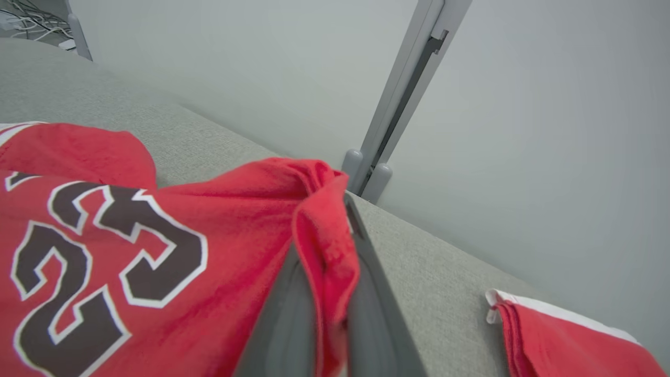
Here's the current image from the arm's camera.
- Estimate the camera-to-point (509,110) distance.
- Approximately 39 cm
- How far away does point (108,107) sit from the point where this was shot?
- Approximately 29 cm
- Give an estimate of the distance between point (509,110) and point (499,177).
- Approximately 12 cm
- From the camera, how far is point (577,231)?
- Approximately 44 cm
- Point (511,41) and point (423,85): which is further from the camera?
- Point (423,85)
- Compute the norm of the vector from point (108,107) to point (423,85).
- Approximately 44 cm
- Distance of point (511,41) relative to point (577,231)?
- Approximately 35 cm
